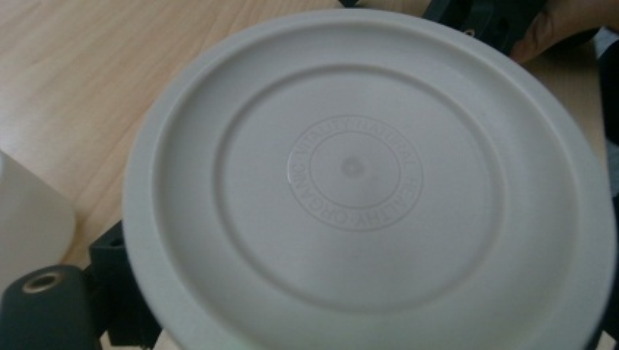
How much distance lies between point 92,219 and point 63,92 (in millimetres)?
98

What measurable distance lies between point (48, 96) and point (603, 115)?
32.1cm

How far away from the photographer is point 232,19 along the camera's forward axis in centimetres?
22.3

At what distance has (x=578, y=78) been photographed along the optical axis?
177mm

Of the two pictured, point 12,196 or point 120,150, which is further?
point 120,150

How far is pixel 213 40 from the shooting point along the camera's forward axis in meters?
0.21

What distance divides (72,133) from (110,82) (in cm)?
4.0

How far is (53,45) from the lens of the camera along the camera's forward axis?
8.56 inches

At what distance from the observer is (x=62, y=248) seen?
0.426 feet

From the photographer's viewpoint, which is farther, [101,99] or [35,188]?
[101,99]

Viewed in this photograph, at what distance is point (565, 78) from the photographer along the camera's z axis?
17.7cm

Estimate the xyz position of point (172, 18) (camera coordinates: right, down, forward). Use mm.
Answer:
(-98, -113, 226)

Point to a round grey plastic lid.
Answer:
[365, 181]

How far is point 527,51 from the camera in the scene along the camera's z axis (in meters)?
0.13

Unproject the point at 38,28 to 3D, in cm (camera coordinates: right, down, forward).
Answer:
(-19.7, -10.7, 22.9)

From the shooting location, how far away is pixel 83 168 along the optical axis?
164 mm

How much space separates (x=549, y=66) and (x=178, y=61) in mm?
224

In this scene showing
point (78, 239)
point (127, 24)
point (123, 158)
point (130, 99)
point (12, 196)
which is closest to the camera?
point (12, 196)
